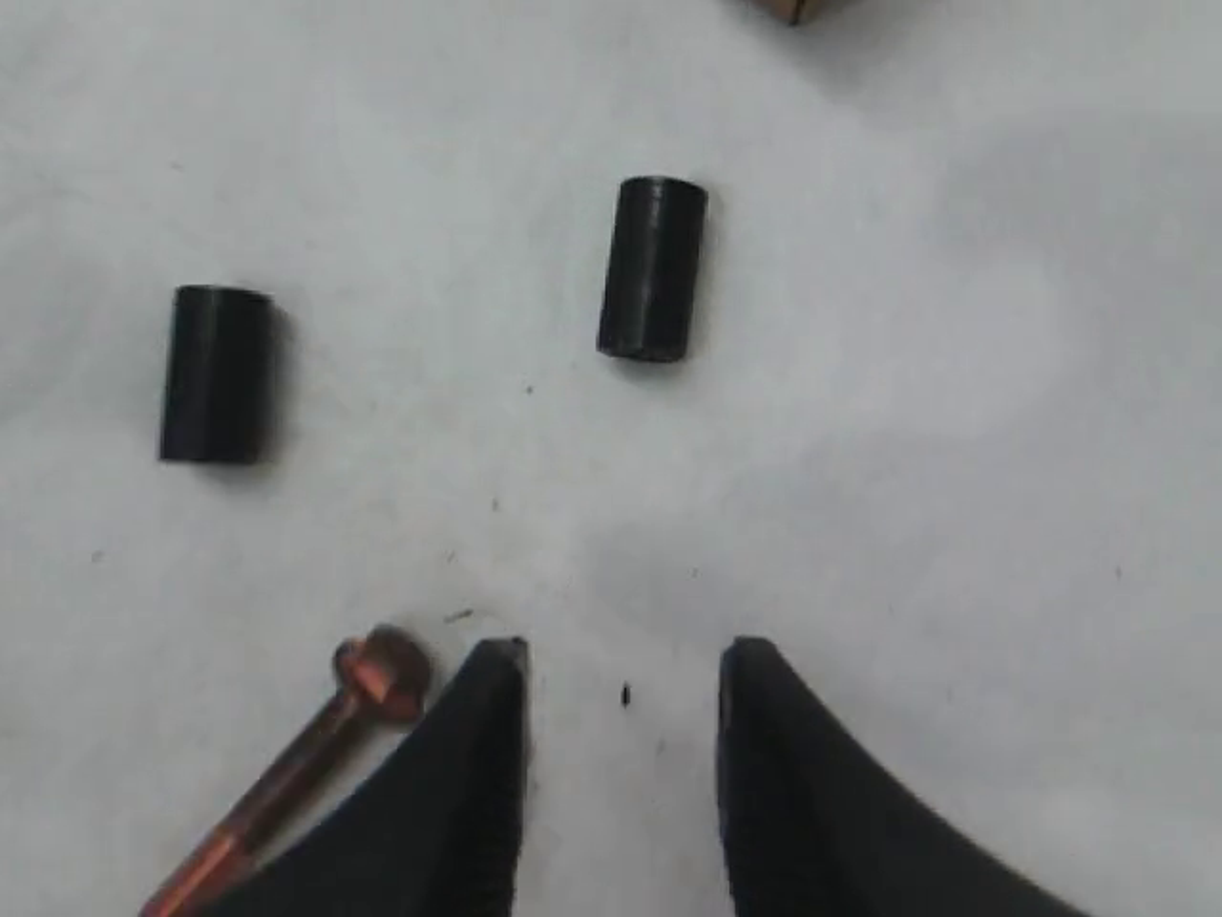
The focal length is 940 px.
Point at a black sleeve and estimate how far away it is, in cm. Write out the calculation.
Pixel: (650, 266)
Opposite edges: (640, 359), (666, 178)
Apparent size = √((666 - 640)² + (359 - 178)²) = 183 px
Actual size ≈ 3.7 cm
Depth = focal length × actual size / apparent size = 940 × 3.7 / 183 = 19.0 cm
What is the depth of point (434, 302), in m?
0.207
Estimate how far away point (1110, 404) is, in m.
0.198
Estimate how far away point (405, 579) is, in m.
0.204
